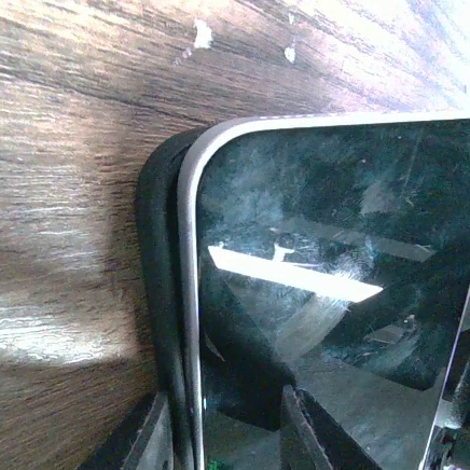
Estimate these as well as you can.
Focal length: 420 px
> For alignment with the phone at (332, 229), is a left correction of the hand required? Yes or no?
No.
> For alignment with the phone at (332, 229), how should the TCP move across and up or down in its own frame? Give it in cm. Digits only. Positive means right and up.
(2.5, 3.7)
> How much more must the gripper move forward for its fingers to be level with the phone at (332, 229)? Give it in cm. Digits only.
2.1
